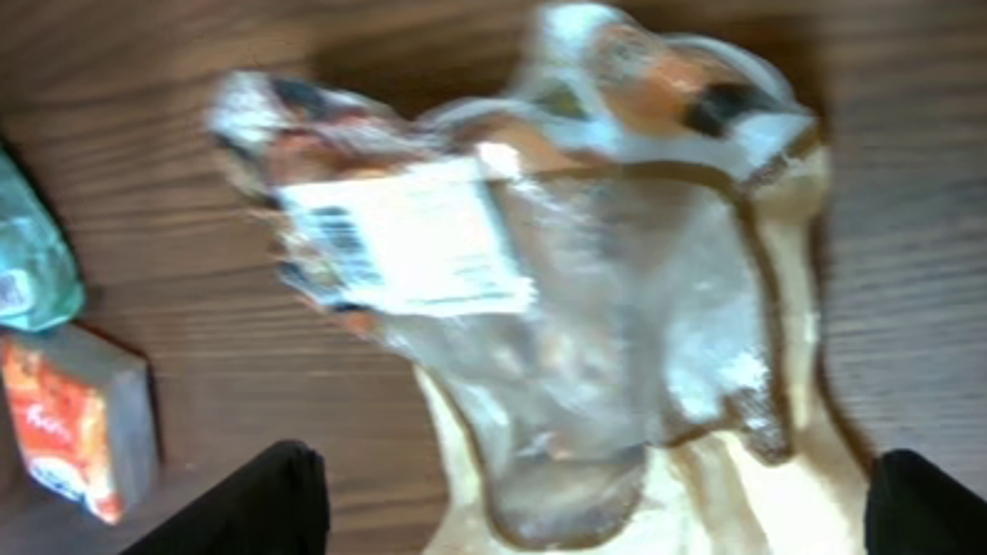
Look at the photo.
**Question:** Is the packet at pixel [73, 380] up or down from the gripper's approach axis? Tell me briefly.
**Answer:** Move down.

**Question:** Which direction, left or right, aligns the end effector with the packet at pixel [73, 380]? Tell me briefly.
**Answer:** The packet at pixel [73, 380] lies to the gripper's left.

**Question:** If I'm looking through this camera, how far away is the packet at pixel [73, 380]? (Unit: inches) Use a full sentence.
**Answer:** The distance from the camera to the packet at pixel [73, 380] is 11.5 inches.

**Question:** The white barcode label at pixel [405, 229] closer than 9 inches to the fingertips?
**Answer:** yes

